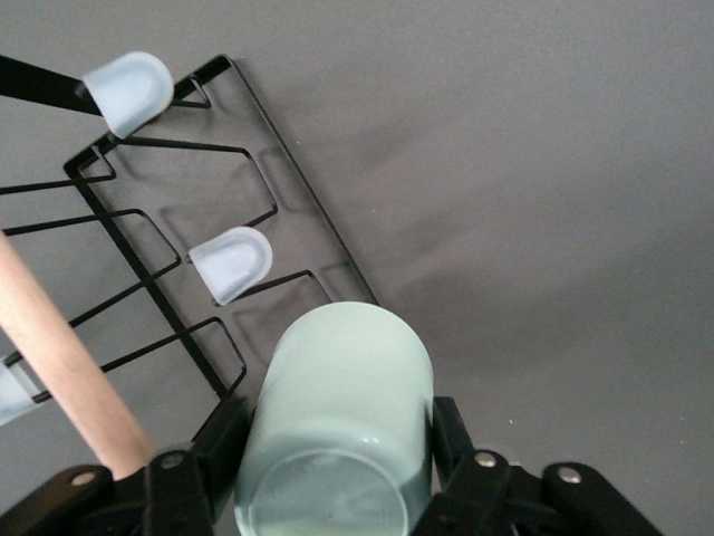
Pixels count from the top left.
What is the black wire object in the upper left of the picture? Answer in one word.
Rack
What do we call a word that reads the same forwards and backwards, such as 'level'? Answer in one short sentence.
It is called a palindrome.
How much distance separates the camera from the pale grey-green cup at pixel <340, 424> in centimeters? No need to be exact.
12 cm
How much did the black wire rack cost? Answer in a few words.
Can't tell from the photo.
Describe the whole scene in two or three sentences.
A black gripper at the bottom of the view holds a smooth, pale green cup. Behind it, a black wire rack with white rounded tips stands on a plain grey surface, and a light wooden rod slants in from the left. Soft shadows fall across the surface.
